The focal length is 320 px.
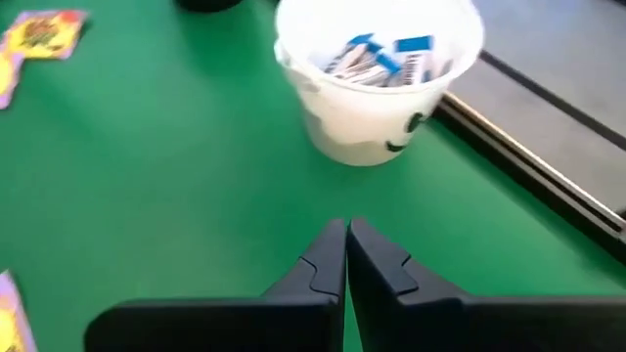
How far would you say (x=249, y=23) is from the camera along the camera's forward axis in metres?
0.405

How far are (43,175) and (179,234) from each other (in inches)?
5.80

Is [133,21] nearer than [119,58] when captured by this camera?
No

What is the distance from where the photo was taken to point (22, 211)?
0.270m

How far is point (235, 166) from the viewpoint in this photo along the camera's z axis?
11.74 inches

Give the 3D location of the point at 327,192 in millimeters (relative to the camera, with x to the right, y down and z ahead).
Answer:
(9, 14, 287)

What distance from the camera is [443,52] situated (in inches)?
10.45

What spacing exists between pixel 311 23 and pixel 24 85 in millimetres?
324

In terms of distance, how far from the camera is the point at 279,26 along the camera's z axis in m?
0.222

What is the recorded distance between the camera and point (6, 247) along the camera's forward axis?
0.835ft

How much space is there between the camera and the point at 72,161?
0.974 ft

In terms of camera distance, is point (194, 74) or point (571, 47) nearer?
point (194, 74)

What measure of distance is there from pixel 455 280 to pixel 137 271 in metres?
0.251

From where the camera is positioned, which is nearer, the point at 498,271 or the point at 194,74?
the point at 498,271

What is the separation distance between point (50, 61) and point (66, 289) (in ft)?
0.911

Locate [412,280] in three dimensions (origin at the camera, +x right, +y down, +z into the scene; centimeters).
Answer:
(1.9, 2.1, 6.4)

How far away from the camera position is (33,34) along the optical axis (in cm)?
37.3

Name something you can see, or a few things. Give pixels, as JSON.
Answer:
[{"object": "white bucket", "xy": [376, 87]}]
